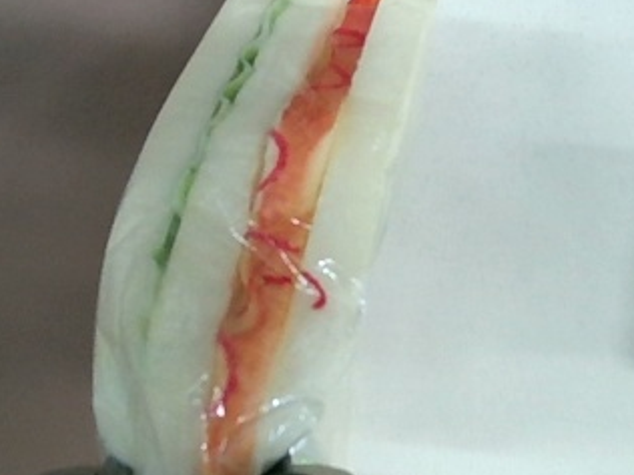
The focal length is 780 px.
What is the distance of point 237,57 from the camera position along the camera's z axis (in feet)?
0.480

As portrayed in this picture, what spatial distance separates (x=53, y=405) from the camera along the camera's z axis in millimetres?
299

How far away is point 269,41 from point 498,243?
150 mm

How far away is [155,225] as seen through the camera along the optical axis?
0.424ft

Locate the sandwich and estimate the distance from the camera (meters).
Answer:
[265,229], 0.127 meters

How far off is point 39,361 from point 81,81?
10.7cm

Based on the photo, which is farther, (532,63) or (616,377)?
(616,377)

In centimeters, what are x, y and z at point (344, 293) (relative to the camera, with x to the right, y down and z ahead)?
(0.4, 0.9, 12.7)

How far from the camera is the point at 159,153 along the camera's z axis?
13.6 cm

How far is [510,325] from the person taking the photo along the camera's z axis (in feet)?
0.921

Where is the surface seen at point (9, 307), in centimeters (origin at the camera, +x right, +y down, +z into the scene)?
(-11.4, 2.6, 28.9)

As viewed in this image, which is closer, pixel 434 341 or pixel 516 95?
pixel 516 95

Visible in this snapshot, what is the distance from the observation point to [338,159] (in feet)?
0.436

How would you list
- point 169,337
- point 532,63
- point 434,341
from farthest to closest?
point 434,341 → point 532,63 → point 169,337

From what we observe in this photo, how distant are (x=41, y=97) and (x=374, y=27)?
16.1cm

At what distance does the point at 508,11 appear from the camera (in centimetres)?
25.1

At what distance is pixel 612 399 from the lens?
0.287m
